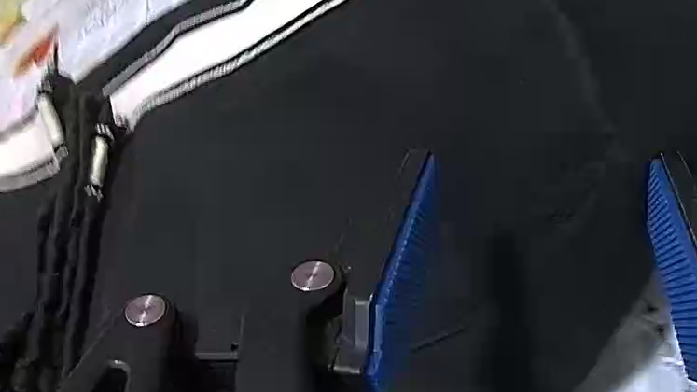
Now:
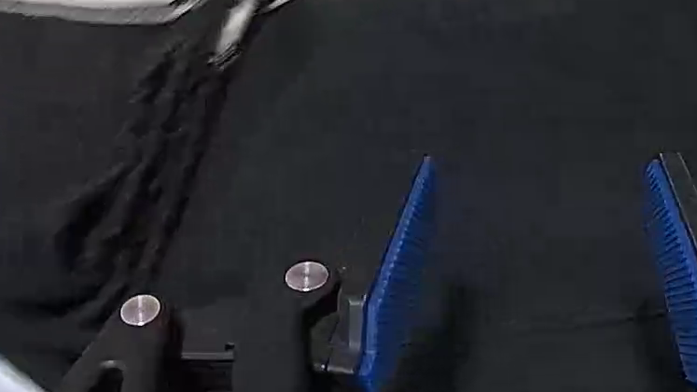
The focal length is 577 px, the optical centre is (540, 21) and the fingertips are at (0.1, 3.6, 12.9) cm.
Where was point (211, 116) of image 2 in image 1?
[94, 244]
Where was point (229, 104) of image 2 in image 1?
[105, 231]
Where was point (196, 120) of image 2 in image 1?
[82, 250]
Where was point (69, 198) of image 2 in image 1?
out of view
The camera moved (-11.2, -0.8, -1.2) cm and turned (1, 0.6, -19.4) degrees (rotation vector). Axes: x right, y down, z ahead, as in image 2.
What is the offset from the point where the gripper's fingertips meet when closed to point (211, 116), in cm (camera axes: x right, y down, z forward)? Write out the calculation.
Same point in image 1: (94, 244)
Lens distortion: too large to triangulate
Depth ≈ 19.3 cm
Right of the camera ≈ -12.6 cm
Down from the camera ≈ 3.6 cm
Offset = (right, down, depth) - fingertips = (-12.6, 3.6, 19.3) - (0.1, 3.6, 12.9) = (-12.7, 0.0, 6.4) cm
Between the fingers? no
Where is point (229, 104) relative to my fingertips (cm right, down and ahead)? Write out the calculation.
Same point in image 1: (105, 231)
Lens distortion: too large to triangulate
Depth ≈ 19.8 cm
Right of the camera ≈ -12.1 cm
Down from the camera ≈ 3.2 cm
Offset = (right, down, depth) - fingertips = (-12.1, 3.2, 19.8) - (0.1, 3.6, 12.9) = (-12.2, -0.4, 6.9) cm
Between the fingers? no
